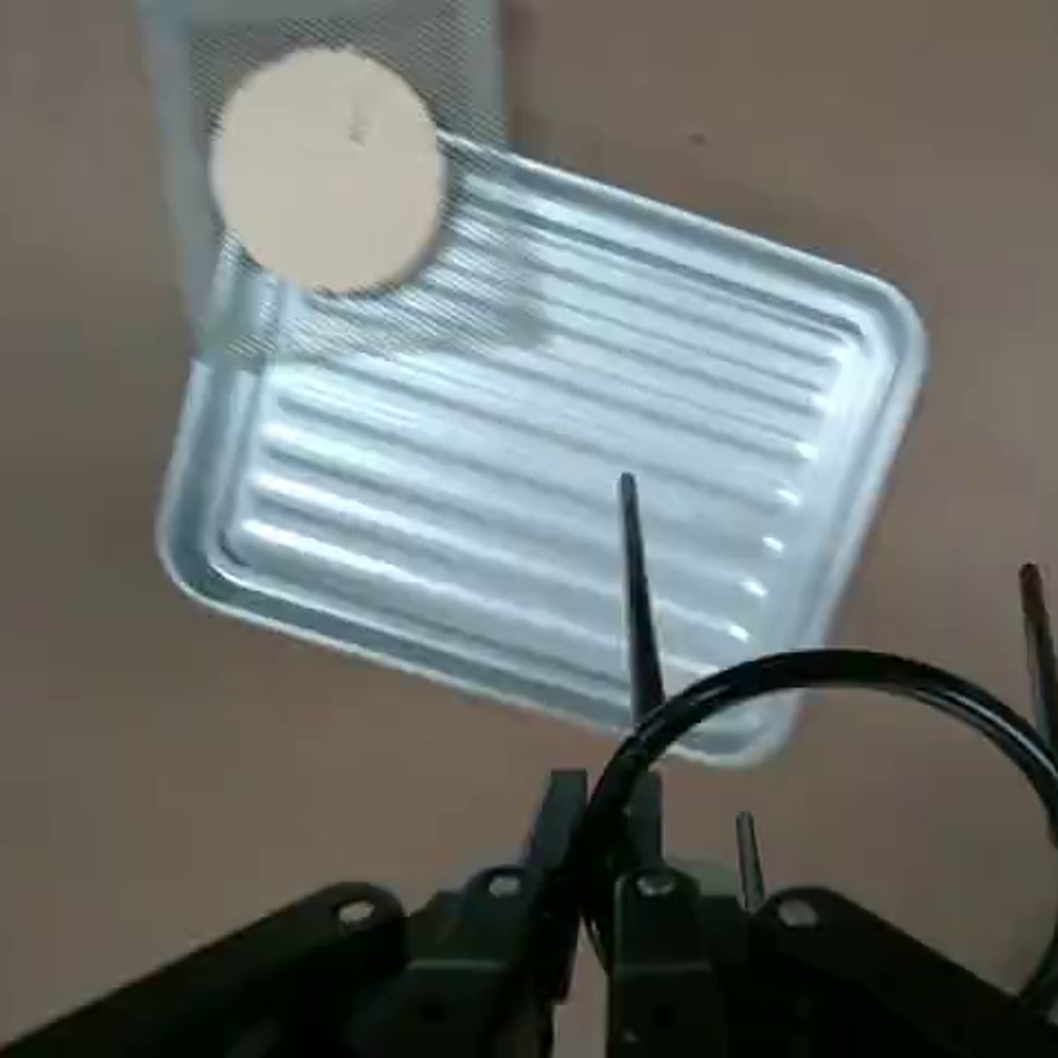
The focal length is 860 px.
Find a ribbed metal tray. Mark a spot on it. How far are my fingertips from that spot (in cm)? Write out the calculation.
Where the fingertips would meet: at (606, 818), depth ≈ 15.6 cm
Ribbed metal tray: at (400, 461), depth ≈ 33.9 cm
Ahead = object depth − fingertip depth = 33.9 − 15.6 = 18.3 cm
Right of the fingertips ≈ -9.1 cm
Down from the fingertips ≈ -8.2 cm
Straight-line distance = √(ahead² + right² + down²) = √(18.3² + (-9.1)² + (-8.2)²) = 22.0 cm
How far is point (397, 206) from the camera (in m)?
0.313
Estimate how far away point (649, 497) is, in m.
0.340
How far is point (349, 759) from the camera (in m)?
0.361
